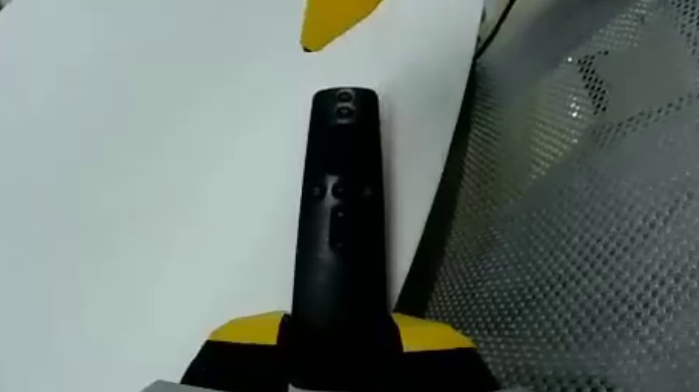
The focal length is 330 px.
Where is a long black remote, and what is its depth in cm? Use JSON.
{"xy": [337, 326], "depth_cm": 10.3}
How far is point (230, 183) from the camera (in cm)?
16.4
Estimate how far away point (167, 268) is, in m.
0.135
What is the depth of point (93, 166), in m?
0.168
